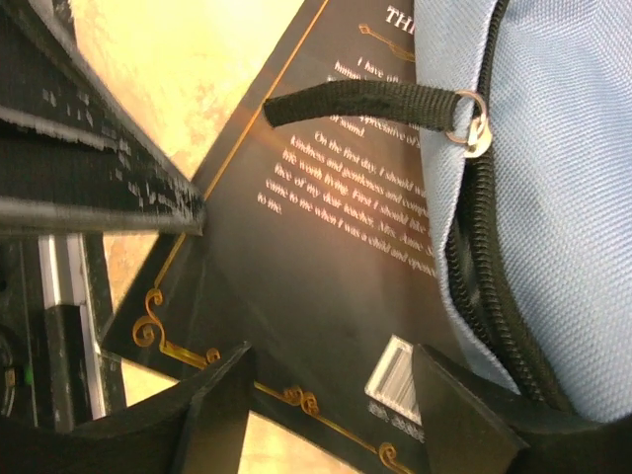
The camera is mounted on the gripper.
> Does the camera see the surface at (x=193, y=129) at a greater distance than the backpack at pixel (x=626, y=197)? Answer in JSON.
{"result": true}
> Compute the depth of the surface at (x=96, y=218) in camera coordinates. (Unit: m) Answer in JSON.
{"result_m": 0.122}
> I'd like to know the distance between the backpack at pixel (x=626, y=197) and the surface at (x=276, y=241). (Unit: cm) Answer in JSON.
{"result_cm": 11.7}
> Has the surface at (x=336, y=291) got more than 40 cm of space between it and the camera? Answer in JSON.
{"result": false}
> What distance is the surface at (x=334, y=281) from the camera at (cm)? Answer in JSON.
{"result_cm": 16.7}
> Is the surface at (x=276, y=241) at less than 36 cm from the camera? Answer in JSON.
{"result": true}
